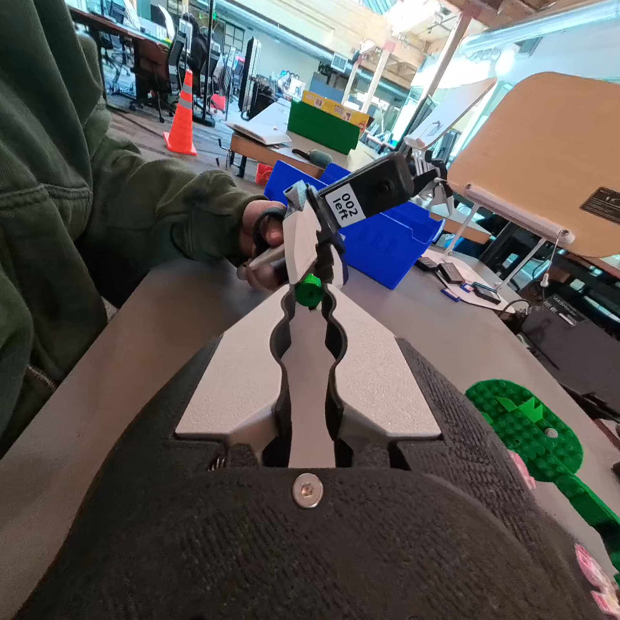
Out of the point at (556, 278) and the point at (327, 241), the one further from the camera is the point at (556, 278).
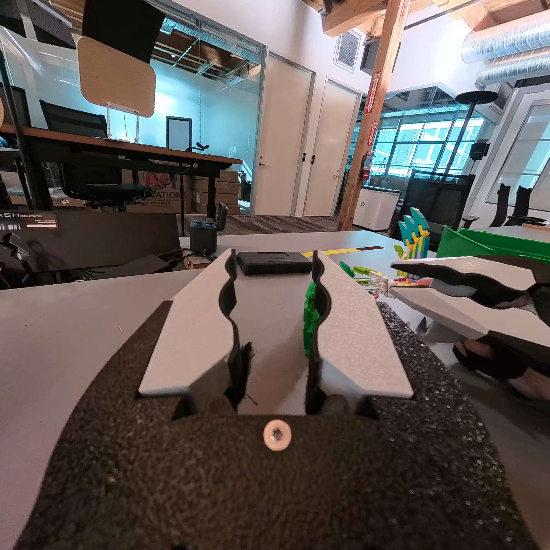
Out of the point at (325, 247) and the point at (493, 418), the one further from the camera is the point at (325, 247).
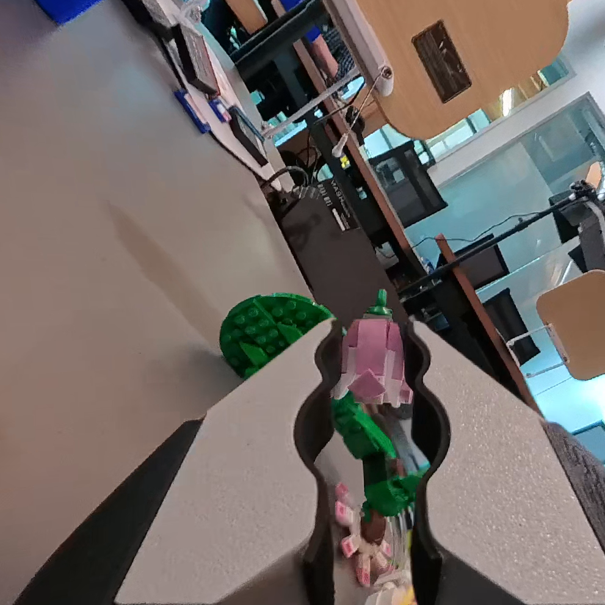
Out of the point at (301, 47) and the point at (339, 547), the one further from the camera is the point at (301, 47).
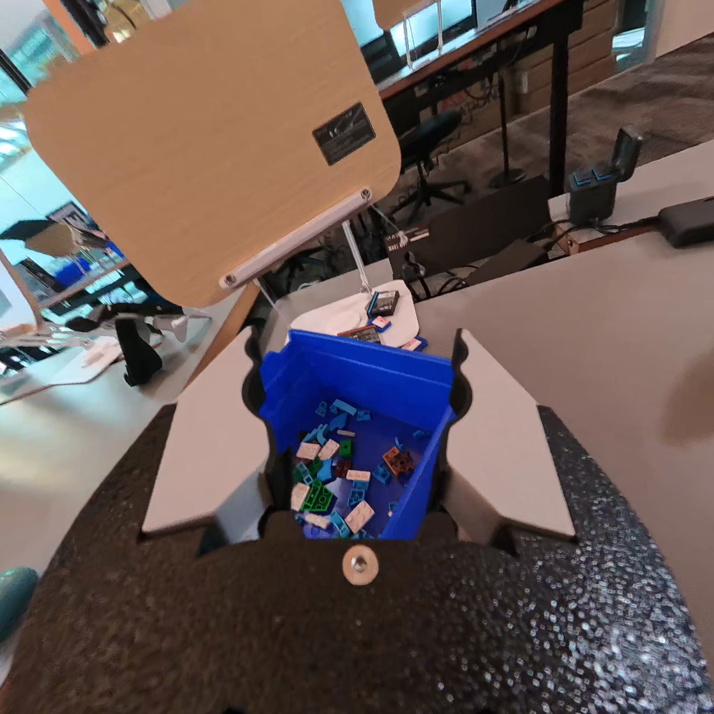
Out of the point at (328, 540) and the point at (678, 546), the one further from the camera is the point at (678, 546).
